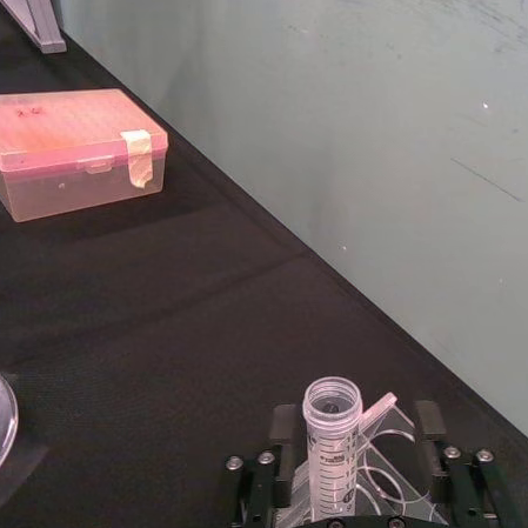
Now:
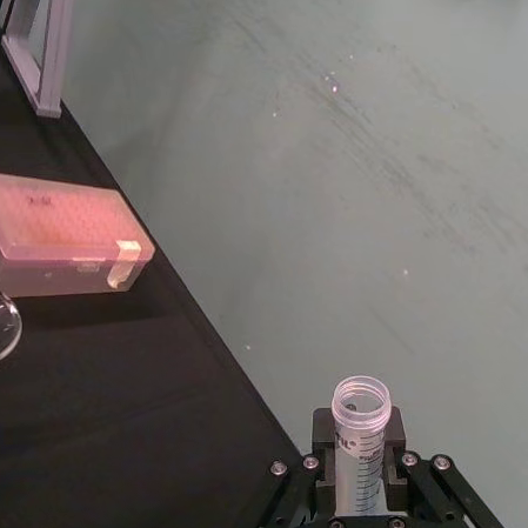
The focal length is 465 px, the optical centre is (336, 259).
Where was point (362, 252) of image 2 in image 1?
[430, 101]
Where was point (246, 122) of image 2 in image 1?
[269, 6]
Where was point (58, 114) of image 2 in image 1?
[63, 47]
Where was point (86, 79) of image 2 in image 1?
[119, 33]
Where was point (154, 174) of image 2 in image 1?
[206, 103]
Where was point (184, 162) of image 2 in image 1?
[227, 78]
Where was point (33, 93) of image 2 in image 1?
[33, 32]
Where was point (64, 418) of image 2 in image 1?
[109, 317]
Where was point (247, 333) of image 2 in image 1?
[338, 231]
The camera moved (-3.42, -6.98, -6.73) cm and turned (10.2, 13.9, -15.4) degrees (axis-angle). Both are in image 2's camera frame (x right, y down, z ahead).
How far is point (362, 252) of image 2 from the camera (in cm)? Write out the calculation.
In image 1: (430, 101)
Lens distortion: small
Without the rotation = (430, 101) rotated by (-10.2, -13.9, 15.4) degrees = (341, 205)
Parallax in y = 205 - 252 = -47 px
Pixels from centre = 205 - 259 = -54 px
Depth = (focal length · move down - pixels from centre · move ahead) / parallax = (465 · (-6.98) - (-54) · (-6.73)) / (-47) = (-3245.7 - 363.42) / (-47) = -3609.12 / (-47) = 76.8 cm
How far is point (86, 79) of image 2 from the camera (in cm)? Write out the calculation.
In image 1: (119, 33)
Lens distortion: small
Without the rotation = (119, 33) rotated by (-10.2, -13.9, 15.4) degrees = (54, 39)
Parallax in y = 39 - 79 = -40 px
Pixels from centre = 39 - 259 = -220 px
Depth = (focal length · move down - pixels from centre · move ahead) / parallax = (465 · (-6.98) - (-220) · (-6.73)) / (-40) = (-3245.7 - 1480.6) / (-40) = -4726.3 / (-40) = 118.2 cm
